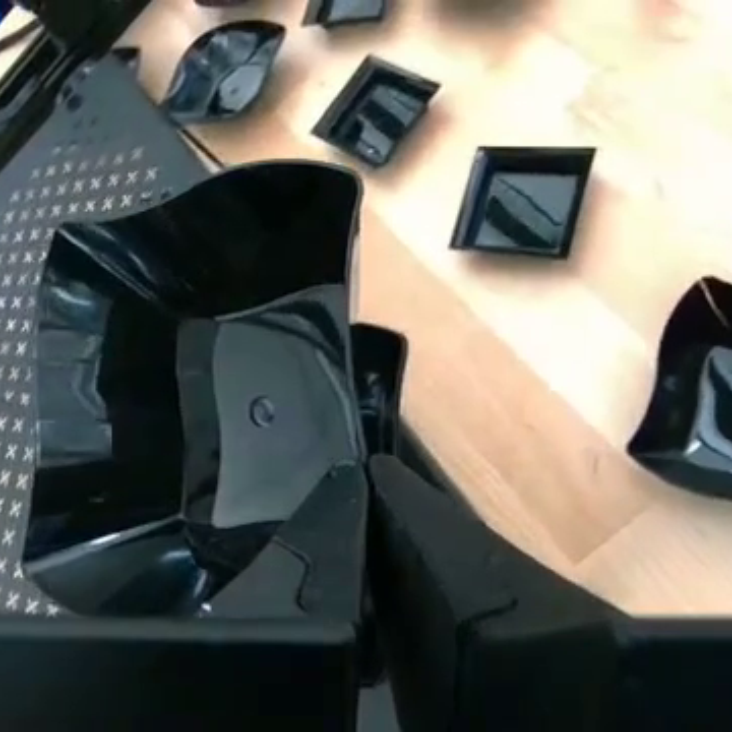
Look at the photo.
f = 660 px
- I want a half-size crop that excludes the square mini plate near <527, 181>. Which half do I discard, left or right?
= right
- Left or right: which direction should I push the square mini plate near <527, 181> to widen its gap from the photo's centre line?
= right
